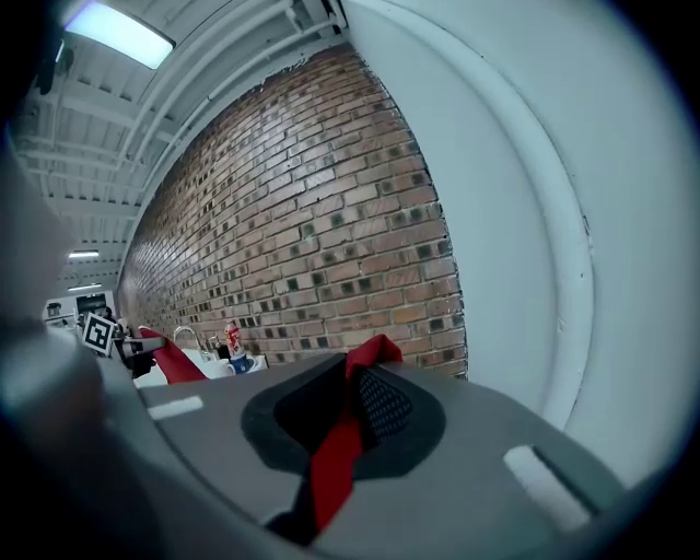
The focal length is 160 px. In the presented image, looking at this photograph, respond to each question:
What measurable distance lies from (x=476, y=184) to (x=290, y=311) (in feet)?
2.41

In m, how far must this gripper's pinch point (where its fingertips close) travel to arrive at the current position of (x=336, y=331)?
0.51

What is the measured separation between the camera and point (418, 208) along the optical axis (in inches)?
19.30

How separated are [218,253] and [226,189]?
0.33 meters

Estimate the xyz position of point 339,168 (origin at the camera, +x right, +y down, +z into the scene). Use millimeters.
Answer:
(-40, -387, 542)

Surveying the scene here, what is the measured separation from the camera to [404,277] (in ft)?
1.70

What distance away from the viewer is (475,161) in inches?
11.91

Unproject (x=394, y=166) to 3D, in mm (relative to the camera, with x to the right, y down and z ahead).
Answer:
(148, -370, 496)

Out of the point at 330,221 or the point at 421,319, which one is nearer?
the point at 421,319

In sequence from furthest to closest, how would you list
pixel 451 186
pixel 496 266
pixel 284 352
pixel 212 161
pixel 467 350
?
pixel 212 161
pixel 284 352
pixel 467 350
pixel 451 186
pixel 496 266

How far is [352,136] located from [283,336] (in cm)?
84.9

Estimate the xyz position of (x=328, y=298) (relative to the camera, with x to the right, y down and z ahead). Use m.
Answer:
(-0.079, 0.081, 0.588)

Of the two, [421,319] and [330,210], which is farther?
[330,210]

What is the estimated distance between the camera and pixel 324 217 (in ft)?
1.86

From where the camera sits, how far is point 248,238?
2.169 feet

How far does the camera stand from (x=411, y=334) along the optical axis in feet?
1.72

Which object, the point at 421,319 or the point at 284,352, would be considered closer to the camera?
the point at 421,319

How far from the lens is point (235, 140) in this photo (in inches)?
26.05

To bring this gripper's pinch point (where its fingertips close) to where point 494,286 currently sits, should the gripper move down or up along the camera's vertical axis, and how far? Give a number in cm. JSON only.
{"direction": "up", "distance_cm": 2.6}

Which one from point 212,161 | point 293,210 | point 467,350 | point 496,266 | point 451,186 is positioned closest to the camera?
point 496,266

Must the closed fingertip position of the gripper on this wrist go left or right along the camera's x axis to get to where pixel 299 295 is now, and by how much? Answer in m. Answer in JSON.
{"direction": "left", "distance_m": 0.191}

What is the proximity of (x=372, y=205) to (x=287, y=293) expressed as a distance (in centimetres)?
45.9

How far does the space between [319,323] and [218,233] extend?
707 mm

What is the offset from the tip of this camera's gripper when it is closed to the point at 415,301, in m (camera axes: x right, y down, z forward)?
(0.216, 0.031, 0.409)

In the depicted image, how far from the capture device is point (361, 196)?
53.1cm

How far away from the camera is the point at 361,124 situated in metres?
0.51

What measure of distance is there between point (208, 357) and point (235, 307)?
1.530 ft
